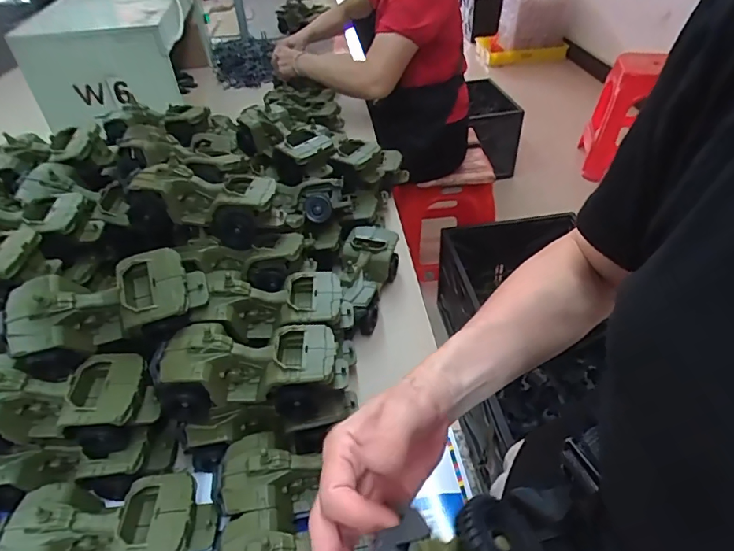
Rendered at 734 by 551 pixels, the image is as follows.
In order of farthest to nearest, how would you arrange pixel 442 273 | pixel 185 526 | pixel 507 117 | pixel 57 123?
pixel 507 117
pixel 442 273
pixel 57 123
pixel 185 526

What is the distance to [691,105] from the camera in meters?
0.23

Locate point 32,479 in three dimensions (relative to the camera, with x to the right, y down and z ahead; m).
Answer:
(-0.345, 0.211, 0.491)

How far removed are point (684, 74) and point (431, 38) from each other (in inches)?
38.59

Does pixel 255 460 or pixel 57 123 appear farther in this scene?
pixel 57 123

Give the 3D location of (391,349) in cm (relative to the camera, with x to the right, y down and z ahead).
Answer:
(3.9, 11.9, 76.6)

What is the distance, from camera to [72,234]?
591mm

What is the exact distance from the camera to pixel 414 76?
1134mm

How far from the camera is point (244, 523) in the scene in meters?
0.43

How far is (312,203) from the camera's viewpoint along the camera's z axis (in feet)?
2.34

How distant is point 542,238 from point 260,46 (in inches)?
41.91

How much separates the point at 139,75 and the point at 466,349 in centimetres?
99.6

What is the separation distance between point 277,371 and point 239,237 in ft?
0.68

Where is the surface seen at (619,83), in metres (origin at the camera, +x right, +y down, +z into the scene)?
(1.033, -0.785, 1.947)

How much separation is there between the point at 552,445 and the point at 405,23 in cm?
95.8

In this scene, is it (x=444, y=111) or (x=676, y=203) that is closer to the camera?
(x=676, y=203)

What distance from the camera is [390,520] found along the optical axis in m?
0.24

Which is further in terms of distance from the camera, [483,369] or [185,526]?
[185,526]

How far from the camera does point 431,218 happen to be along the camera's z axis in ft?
5.87

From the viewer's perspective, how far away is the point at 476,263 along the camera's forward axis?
1.52m

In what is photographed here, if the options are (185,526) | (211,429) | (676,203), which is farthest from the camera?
(211,429)

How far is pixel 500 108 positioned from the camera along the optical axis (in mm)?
2009

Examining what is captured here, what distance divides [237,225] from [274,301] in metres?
0.11
